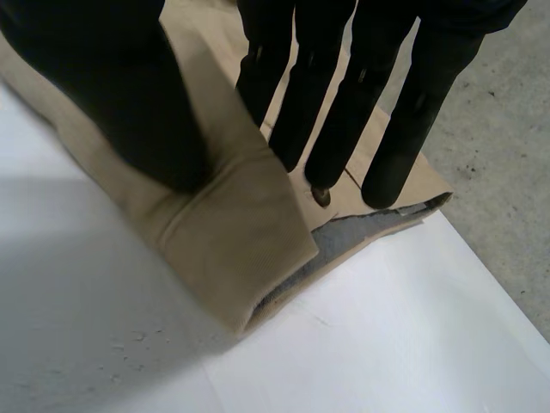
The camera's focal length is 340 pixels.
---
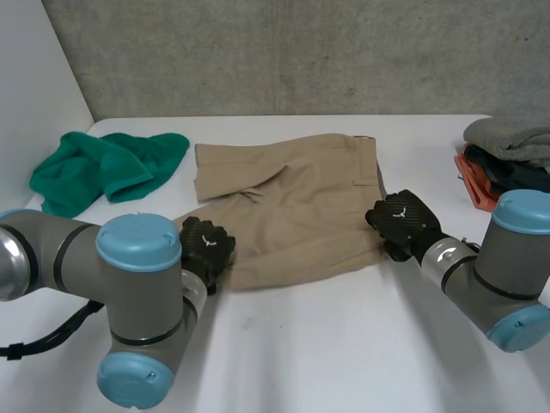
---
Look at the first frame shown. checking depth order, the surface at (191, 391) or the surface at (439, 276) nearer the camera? The surface at (191, 391).
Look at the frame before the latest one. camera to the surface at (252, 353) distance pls 128 millimeters.
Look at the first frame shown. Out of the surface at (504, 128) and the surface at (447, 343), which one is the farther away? The surface at (504, 128).
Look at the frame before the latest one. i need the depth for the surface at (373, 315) 196 millimeters.
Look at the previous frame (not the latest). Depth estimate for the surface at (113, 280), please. 111 millimeters.
